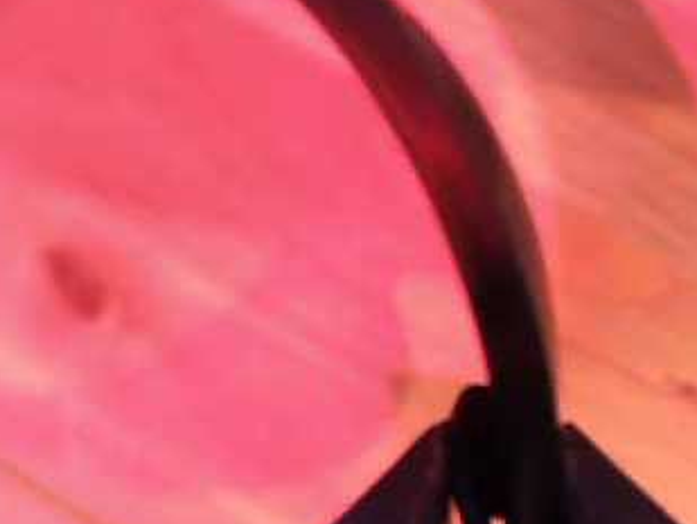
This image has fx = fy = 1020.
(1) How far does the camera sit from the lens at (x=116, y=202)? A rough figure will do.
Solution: 7 inches
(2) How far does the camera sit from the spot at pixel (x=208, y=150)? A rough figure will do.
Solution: 7 inches
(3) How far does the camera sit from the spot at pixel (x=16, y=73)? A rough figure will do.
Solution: 7 inches
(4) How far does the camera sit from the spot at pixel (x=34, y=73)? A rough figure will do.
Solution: 7 inches
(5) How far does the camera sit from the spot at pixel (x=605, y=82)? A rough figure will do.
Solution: 6 inches
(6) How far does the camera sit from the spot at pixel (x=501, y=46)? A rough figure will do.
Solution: 6 inches
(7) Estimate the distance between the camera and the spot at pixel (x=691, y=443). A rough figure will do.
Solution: 6 inches
